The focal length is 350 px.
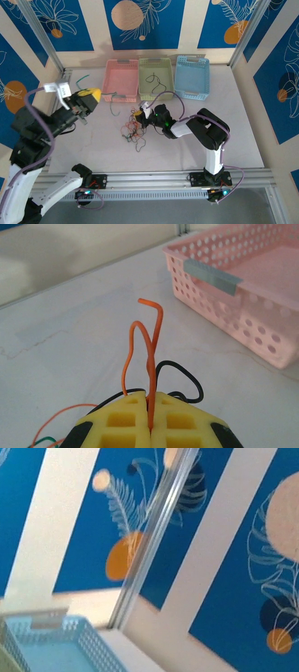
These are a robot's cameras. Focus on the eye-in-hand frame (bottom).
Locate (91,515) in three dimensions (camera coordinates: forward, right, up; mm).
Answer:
(872, -139, 107)

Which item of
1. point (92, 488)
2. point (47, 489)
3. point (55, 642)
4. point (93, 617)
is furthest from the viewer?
point (93, 617)

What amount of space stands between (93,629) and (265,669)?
1.442 ft

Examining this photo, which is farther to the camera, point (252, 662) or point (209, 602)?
point (209, 602)

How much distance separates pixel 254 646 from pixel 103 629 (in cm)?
48.8

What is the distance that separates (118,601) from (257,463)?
0.58m

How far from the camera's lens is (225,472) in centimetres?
92.1

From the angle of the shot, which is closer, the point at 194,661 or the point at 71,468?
the point at 71,468

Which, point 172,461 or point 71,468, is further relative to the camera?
point 172,461

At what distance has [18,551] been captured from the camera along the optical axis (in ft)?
2.55

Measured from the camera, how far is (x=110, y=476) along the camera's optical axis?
33.70 inches

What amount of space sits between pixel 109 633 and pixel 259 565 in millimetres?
499

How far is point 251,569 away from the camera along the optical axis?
87.2cm

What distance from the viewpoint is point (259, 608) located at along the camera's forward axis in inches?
33.67

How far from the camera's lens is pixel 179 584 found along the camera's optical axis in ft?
3.32

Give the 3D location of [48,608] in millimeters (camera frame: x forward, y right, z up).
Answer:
(923, -256, -126)

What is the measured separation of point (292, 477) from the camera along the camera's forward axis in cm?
81.0

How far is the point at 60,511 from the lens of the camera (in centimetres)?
80.4

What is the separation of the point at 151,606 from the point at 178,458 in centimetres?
43.7

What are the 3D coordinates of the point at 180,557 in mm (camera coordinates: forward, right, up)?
(1008, 91, 6)

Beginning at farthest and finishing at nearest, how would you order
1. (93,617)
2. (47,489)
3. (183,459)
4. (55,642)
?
(93,617) > (183,459) > (55,642) > (47,489)

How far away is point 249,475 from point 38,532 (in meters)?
0.52

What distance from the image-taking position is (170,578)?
1.03 m
